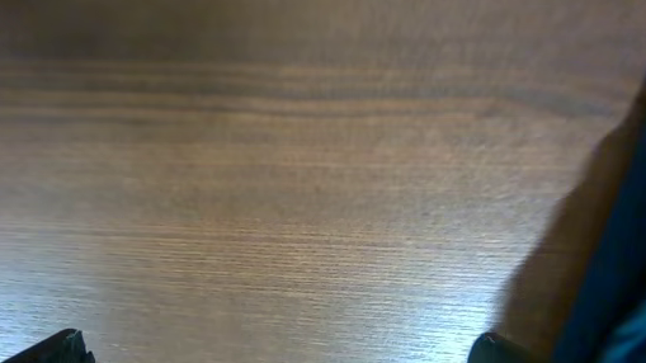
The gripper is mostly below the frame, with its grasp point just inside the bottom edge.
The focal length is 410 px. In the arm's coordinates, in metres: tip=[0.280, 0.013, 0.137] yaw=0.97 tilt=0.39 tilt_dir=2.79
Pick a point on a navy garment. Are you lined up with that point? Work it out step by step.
Navy garment: pixel (621, 348)
Where the gripper would land: (304, 249)
Error right in the image ≈ 0.145 m
Error up in the image ≈ -0.034 m
Image right, in the arm's axes = (cos(yaw), sin(yaw)) = (cos(0.97), sin(0.97)) = (0.565, 0.825)
Image up, in the arm's axes = (-sin(yaw), cos(yaw)) = (-0.825, 0.565)
Move = error right × image right + error up × image up = 0.145 × (0.565, 0.825) + (-0.034) × (-0.825, 0.565) = (0.110, 0.100) m
Target = tip + move = (0.280, 0.013) + (0.110, 0.100) = (0.390, 0.113) m
Distance to move = √(0.110² + 0.100²) = 0.149 m
Lined up (within 0.02 m)? 0.149 ≥ 0.02, so no
